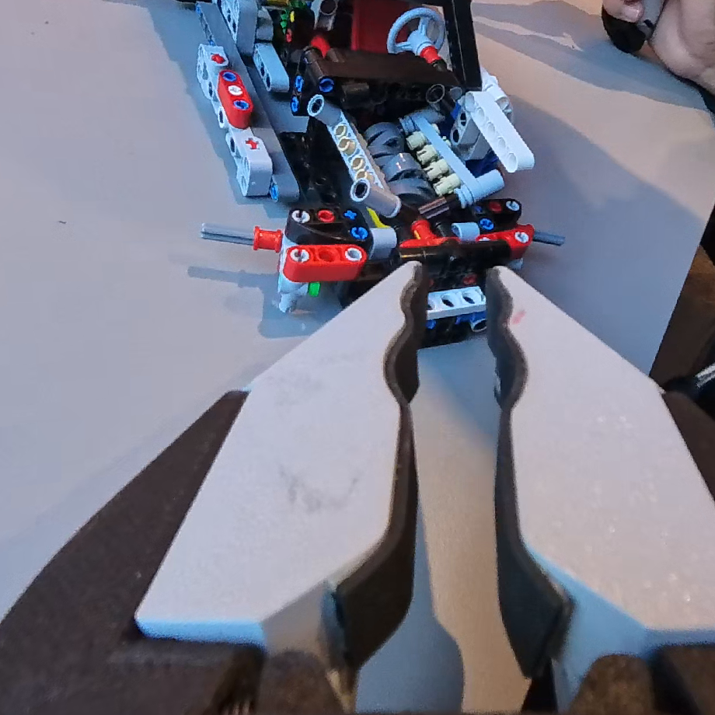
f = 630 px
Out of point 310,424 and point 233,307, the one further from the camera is point 233,307.
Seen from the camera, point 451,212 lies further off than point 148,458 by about 1.5 inches.
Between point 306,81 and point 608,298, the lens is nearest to point 306,81.
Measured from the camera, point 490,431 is 7.7 inches away.
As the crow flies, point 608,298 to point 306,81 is 5.7 inches.
